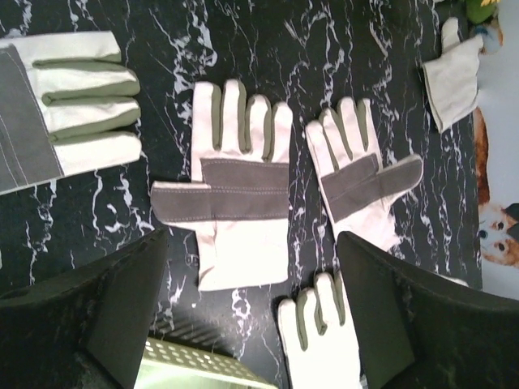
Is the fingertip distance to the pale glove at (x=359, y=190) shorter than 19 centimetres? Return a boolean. False
